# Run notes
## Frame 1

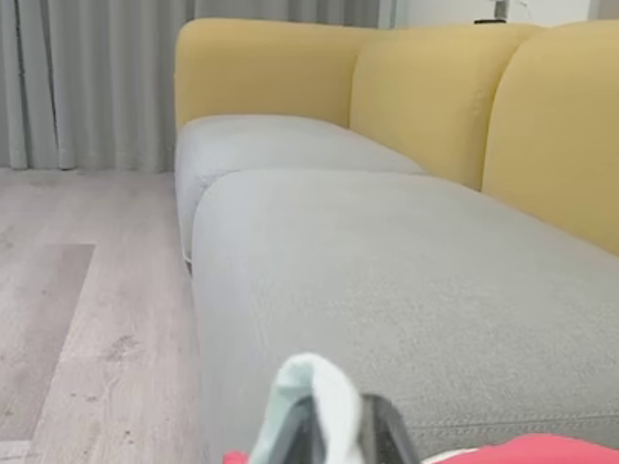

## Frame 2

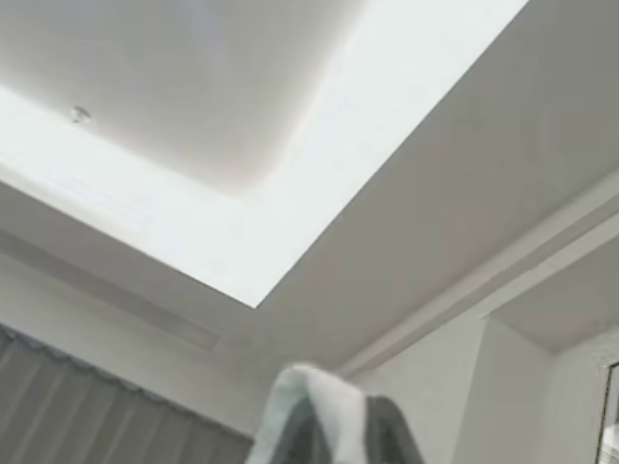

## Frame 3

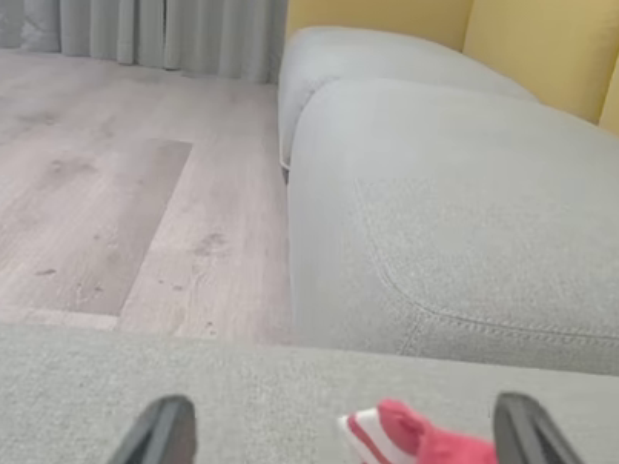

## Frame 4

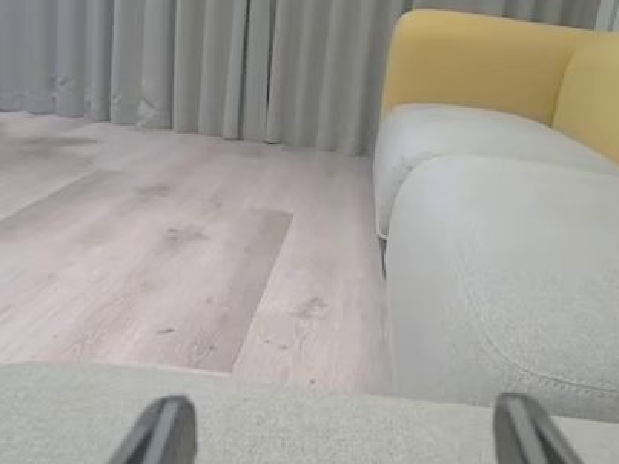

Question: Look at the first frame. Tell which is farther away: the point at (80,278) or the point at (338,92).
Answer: The point at (338,92).

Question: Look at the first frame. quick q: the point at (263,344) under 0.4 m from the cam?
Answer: No.

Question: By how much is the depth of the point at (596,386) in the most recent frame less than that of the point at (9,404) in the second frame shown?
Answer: 2.89 m.

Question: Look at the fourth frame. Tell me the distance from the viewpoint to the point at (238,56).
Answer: 3.59 m.

